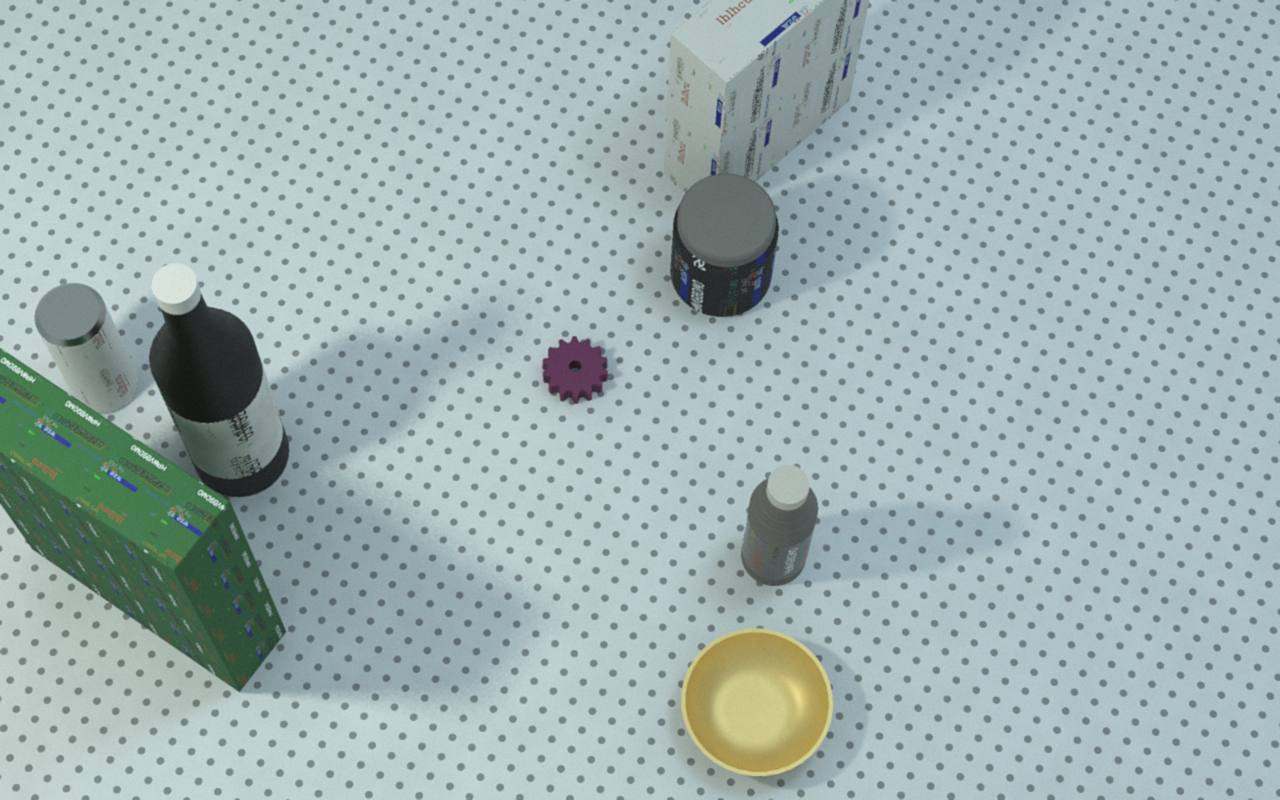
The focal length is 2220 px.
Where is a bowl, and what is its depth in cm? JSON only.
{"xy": [757, 702], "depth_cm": 168.2}
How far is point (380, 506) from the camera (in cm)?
174.4
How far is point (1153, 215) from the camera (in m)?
1.858
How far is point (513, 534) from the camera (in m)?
1.737
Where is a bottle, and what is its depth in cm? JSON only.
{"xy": [215, 389], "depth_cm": 156.9}
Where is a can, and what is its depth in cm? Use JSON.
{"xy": [86, 346], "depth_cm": 166.0}
